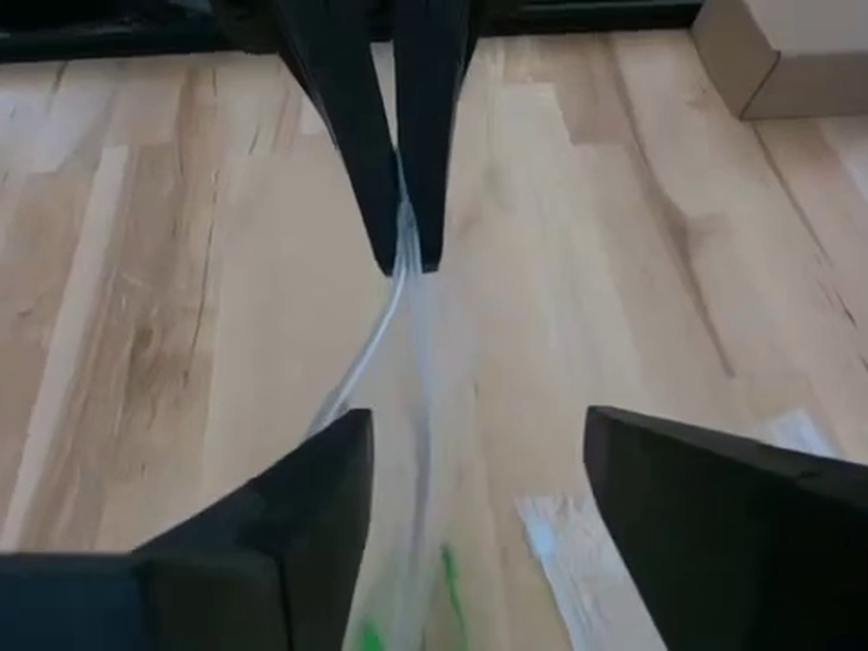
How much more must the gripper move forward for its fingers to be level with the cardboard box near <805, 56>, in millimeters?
304 millimeters

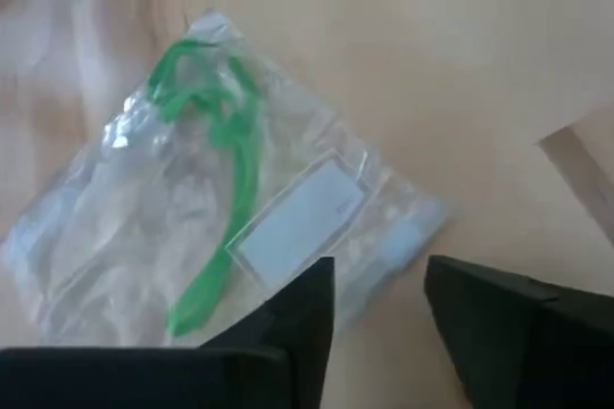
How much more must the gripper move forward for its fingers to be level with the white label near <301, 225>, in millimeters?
24 millimeters

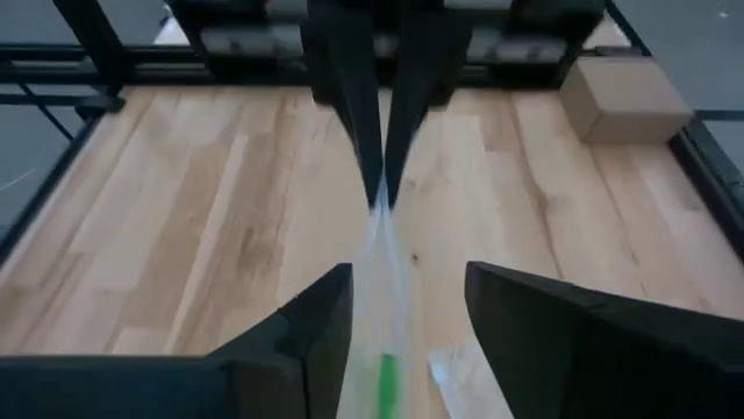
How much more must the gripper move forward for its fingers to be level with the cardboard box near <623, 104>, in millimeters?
352 millimeters

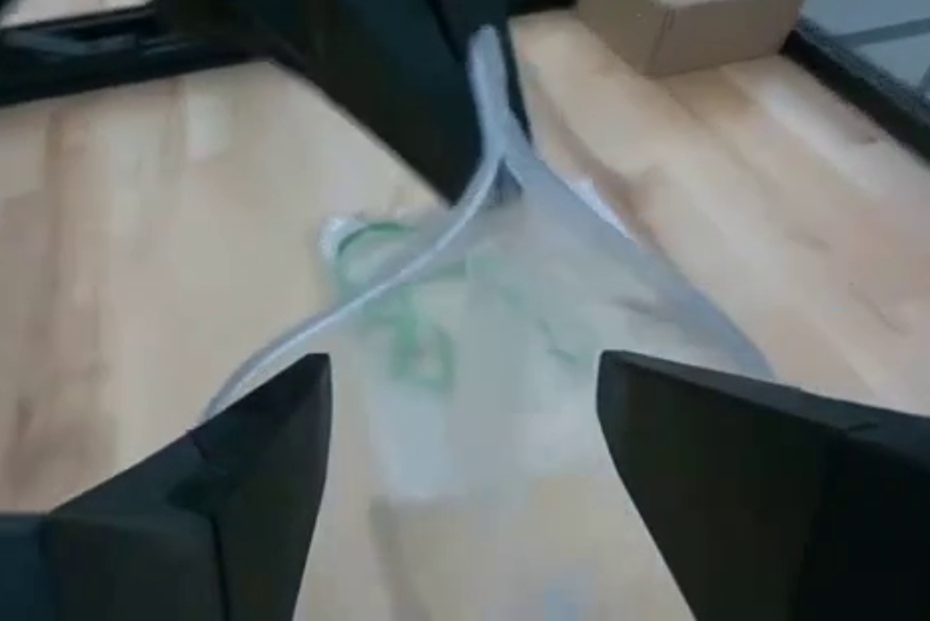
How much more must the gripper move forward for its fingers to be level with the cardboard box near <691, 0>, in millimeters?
340 millimeters

